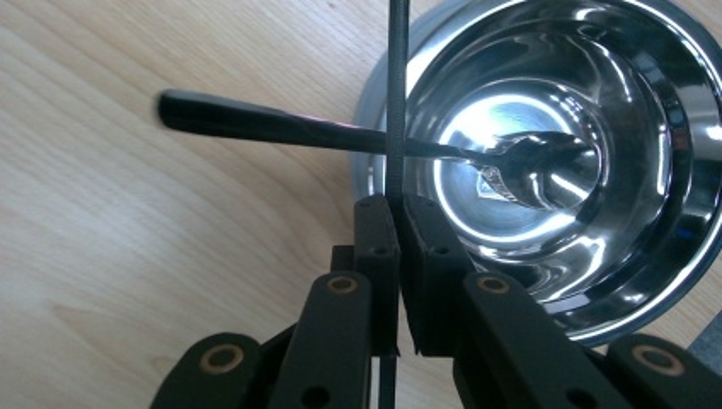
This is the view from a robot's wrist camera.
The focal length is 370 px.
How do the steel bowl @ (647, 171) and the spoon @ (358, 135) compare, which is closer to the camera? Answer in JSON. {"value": "spoon"}
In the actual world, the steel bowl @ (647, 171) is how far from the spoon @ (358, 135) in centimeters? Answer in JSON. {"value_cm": 13.7}
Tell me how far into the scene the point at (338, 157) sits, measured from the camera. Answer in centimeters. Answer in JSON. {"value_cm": 18.0}
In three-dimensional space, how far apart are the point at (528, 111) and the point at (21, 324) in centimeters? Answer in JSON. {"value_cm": 27.5}
